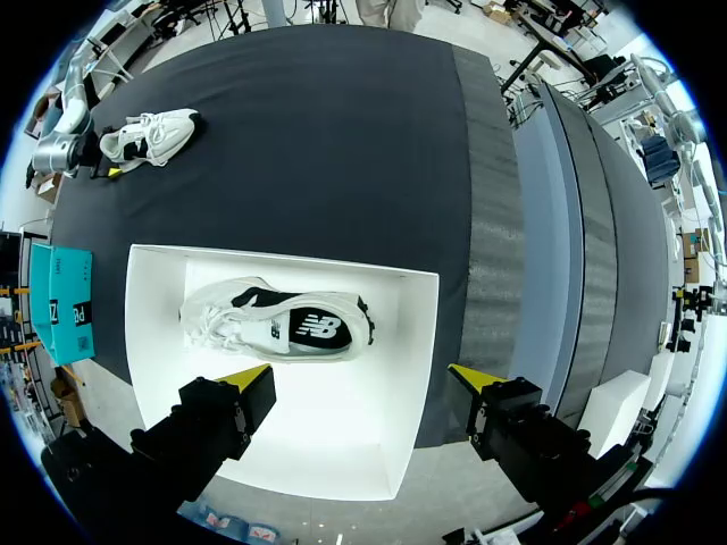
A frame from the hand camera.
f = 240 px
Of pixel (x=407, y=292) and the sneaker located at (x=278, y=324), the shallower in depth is the sneaker located at (x=278, y=324).
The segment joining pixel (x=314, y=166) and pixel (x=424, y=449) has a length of 55 centimetres.
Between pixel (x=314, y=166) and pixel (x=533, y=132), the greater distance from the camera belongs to pixel (x=533, y=132).
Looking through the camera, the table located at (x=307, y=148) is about 36 centimetres away.
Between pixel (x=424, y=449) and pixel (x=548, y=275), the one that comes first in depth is pixel (x=424, y=449).
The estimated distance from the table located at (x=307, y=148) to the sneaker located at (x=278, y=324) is 29 centimetres.
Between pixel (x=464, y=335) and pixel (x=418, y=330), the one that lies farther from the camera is pixel (x=464, y=335).
